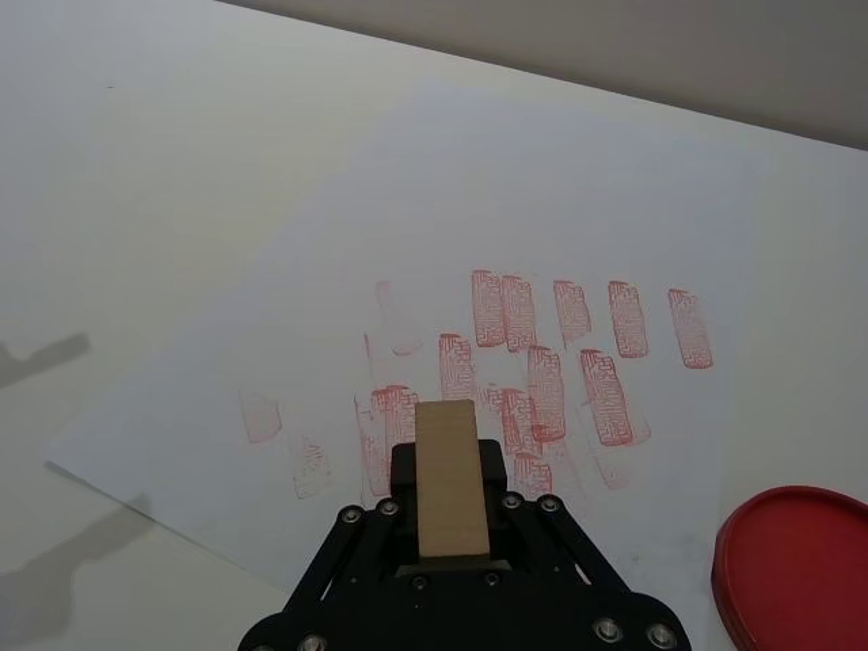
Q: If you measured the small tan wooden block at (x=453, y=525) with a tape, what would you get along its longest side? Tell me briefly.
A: Best guess, 4.5 cm.
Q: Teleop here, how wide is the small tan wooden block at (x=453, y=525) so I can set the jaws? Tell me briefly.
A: roughly 1.9 cm
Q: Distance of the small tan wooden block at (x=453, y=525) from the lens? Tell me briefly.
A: Roughly 14.6 cm from the viewpoint.
